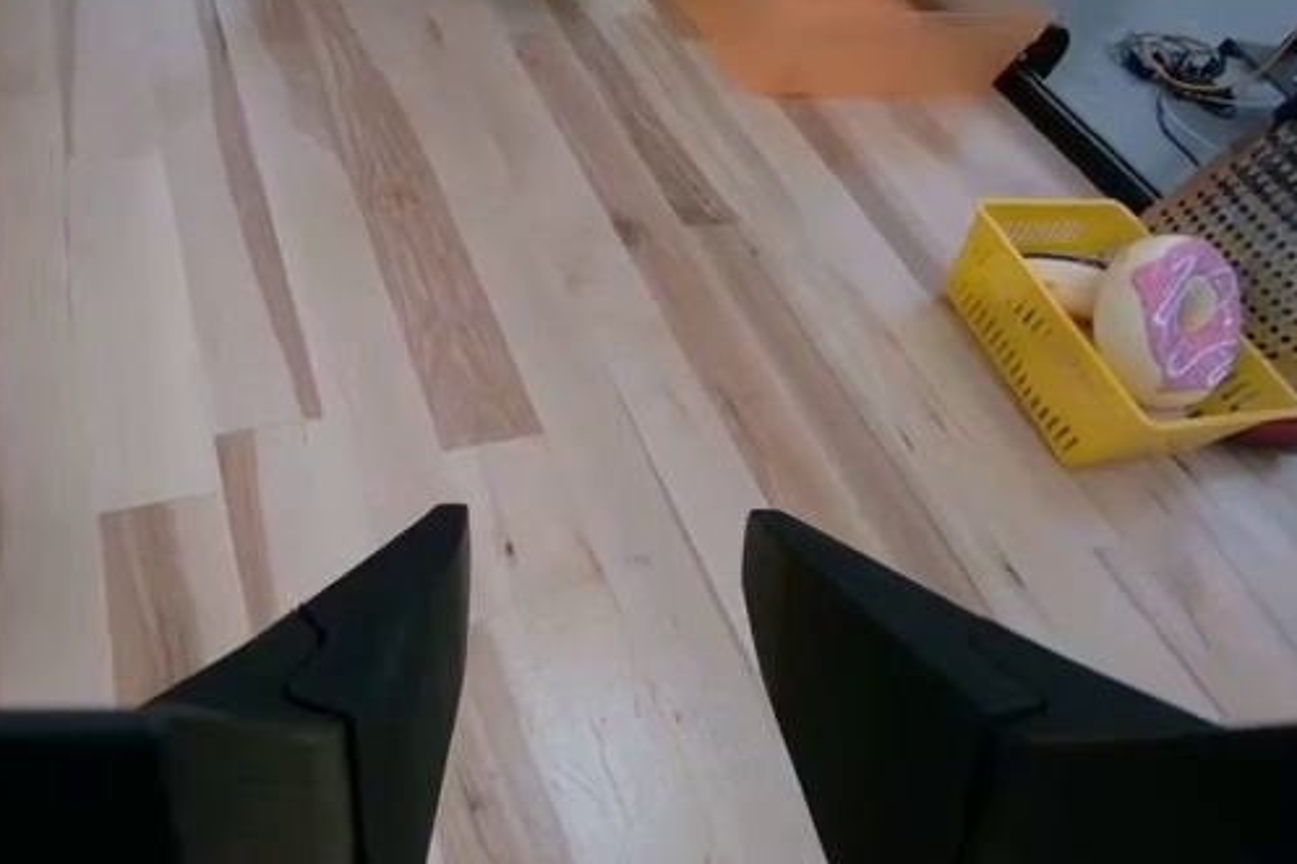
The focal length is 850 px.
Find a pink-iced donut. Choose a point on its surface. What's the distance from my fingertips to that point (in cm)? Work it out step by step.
Where the fingertips would meet: pixel (613, 544), depth ≈ 10.9 cm
Pink-iced donut: pixel (1170, 317), depth ≈ 38.9 cm
Forward = object depth − fingertip depth = 38.9 − 10.9 = 28.0 cm
Right of the fingertips ≈ 28.6 cm
Down from the fingertips ≈ -5.7 cm
Straight-line distance = √(forward² + right² + down²) = √(28.0² + 28.6² + (-5.7)²) = 40.4 cm
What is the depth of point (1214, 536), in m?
0.429
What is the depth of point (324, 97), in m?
0.478
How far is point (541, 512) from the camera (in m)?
0.348
